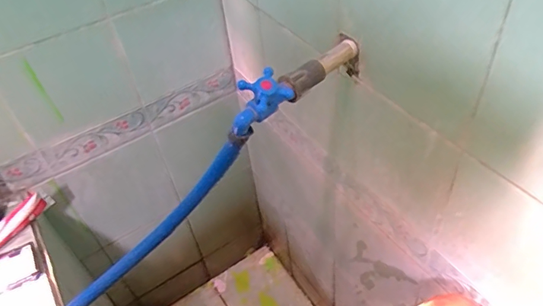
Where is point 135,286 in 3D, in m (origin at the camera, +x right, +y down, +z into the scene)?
(-0.377, 0.370, 1.223)

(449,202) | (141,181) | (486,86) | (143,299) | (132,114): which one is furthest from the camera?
(143,299)

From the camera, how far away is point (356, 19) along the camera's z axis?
50.9 centimetres

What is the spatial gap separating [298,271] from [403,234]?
0.67 m

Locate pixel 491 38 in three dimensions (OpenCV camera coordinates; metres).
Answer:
(0.186, -0.097, 0.371)

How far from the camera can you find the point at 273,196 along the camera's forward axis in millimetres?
1153

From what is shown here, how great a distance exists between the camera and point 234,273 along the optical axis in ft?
4.65

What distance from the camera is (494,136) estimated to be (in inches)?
16.47

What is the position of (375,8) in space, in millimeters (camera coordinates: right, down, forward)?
(110, -154, 465)

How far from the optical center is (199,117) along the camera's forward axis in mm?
991

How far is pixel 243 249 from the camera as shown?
141.7 cm

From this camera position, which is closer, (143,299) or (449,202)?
(449,202)

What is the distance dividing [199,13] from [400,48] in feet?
1.80

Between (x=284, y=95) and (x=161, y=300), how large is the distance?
104.6 centimetres

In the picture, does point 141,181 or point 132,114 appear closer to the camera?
point 132,114

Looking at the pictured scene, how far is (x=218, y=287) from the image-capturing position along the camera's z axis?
1.38 m

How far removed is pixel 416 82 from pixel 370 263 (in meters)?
0.42

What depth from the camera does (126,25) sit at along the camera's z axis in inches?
32.75

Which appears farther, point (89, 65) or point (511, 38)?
point (89, 65)

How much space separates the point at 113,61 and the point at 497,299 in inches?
31.14

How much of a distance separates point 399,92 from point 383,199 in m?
0.20

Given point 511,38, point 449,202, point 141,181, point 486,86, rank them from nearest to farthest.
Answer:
point 511,38 < point 486,86 < point 449,202 < point 141,181

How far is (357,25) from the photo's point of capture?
0.51 metres
